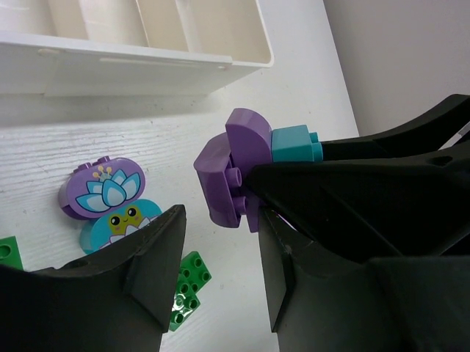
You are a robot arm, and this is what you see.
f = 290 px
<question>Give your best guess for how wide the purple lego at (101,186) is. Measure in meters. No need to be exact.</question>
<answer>It measures about 0.04 m.</answer>
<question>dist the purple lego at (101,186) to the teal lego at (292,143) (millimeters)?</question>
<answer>I'd say 159 mm.</answer>
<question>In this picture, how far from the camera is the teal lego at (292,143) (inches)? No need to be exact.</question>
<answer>About 6 in from the camera.</answer>
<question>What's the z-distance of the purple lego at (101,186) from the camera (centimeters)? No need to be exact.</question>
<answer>That's 22 cm.</answer>
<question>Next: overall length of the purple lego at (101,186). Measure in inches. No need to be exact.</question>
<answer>I'd say 3 in.</answer>
